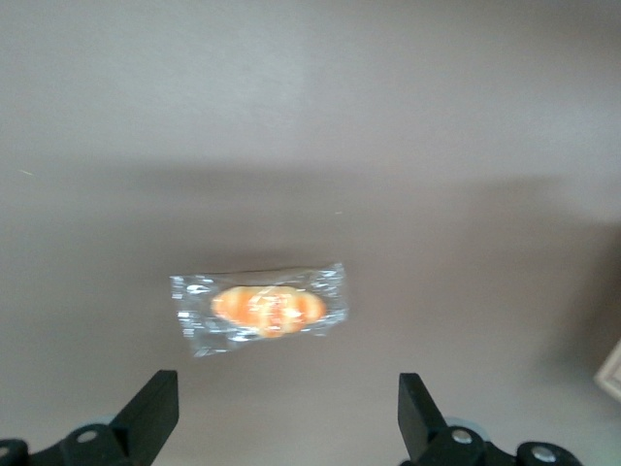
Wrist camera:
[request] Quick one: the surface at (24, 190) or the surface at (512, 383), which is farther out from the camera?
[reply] The surface at (512, 383)
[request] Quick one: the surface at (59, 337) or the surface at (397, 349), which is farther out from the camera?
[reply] The surface at (397, 349)
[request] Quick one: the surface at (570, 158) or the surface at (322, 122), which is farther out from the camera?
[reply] The surface at (570, 158)
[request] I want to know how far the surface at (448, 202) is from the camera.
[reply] 19.3 inches
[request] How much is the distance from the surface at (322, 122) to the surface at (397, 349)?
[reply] 13.1 inches
